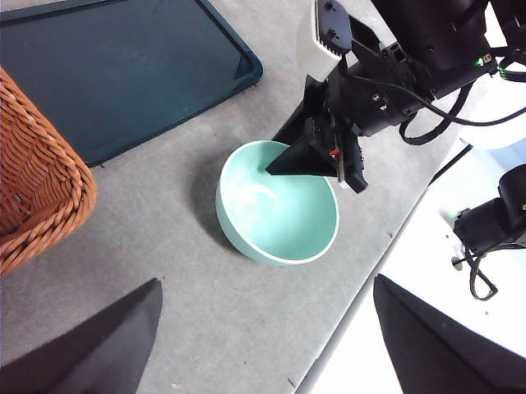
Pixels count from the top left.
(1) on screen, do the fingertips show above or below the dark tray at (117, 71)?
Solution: below
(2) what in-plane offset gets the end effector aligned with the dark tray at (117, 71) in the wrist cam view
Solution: 149 mm left and 58 mm up
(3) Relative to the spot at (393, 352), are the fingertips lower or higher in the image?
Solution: higher
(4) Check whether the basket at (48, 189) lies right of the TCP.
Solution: no
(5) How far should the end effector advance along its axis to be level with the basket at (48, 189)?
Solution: 138 mm
